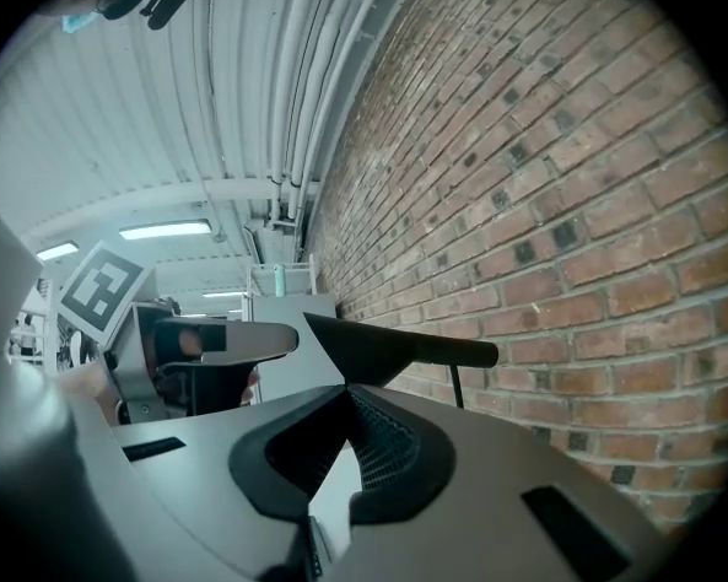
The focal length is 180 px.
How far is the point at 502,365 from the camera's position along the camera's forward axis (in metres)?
0.315

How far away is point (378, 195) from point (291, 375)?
0.963 metres

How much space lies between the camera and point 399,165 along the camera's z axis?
22.30 inches

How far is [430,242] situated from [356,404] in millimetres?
479

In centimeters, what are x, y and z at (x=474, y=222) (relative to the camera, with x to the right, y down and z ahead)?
(24.2, -14.8, 36.2)

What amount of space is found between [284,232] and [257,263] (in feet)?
3.423

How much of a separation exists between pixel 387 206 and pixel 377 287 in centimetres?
32.4

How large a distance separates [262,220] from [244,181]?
2.065 feet

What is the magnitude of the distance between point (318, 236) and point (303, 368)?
124.3 centimetres

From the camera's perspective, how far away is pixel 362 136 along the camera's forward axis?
30.76 inches

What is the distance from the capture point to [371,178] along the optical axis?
745mm

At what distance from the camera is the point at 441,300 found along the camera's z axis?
1.532 feet

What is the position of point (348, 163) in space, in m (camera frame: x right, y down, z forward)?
(-0.086, -0.752, 0.970)

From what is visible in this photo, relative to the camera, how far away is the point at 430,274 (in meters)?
0.498

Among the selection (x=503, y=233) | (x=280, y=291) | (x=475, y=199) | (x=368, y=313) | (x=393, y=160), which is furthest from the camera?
(x=280, y=291)

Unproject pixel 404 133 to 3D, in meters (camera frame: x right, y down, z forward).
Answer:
(0.144, -0.534, 0.515)

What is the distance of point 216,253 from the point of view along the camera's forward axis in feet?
8.699

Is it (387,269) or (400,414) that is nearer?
(400,414)

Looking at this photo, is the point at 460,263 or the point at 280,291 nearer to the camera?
the point at 460,263

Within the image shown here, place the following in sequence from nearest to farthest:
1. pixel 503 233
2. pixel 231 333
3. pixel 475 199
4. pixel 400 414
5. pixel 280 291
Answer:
pixel 400 414, pixel 231 333, pixel 503 233, pixel 475 199, pixel 280 291

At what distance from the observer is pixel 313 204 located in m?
1.897

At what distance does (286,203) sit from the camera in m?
1.652

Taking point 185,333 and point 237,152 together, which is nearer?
point 185,333
